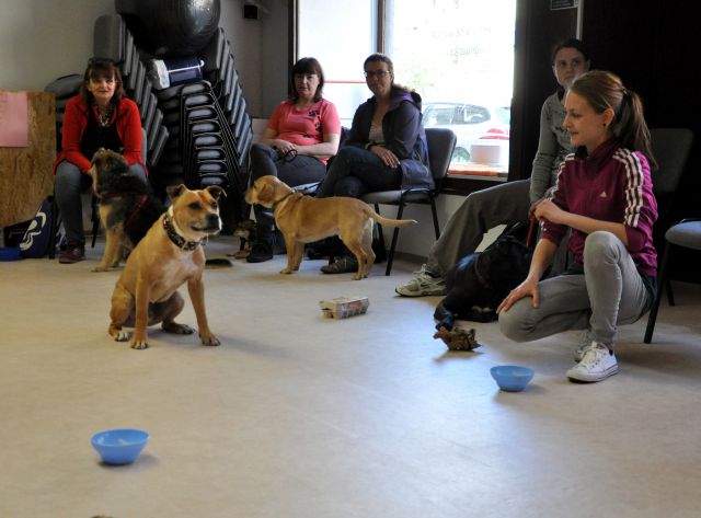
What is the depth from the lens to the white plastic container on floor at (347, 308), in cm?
372.3
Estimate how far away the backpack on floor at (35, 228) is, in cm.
528.9
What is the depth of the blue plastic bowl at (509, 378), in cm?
265.2
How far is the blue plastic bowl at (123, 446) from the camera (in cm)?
202.0
